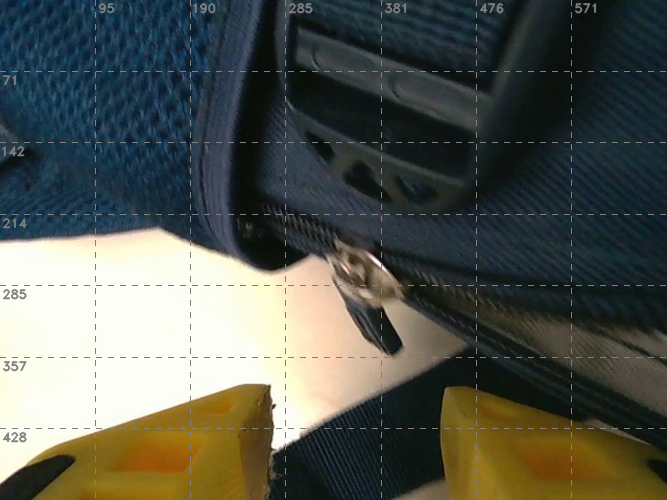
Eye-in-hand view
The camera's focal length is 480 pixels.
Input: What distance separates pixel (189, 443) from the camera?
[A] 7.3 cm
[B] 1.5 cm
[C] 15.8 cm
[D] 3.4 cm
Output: A
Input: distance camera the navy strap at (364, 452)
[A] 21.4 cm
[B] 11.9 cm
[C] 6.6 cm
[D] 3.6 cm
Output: B
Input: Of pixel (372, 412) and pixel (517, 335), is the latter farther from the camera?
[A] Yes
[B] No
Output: B
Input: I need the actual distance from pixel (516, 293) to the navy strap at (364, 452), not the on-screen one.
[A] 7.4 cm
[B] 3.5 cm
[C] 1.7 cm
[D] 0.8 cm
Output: A
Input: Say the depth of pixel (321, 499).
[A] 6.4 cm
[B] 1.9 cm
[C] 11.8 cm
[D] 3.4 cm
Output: C
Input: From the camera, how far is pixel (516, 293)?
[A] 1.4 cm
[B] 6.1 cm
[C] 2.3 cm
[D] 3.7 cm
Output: B
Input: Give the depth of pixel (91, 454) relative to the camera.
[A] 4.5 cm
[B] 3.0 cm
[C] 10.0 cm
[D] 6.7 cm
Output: D
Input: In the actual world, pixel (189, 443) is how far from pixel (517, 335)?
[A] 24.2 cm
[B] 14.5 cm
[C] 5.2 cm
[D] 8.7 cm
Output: C
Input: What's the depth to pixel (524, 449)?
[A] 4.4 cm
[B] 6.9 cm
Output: B
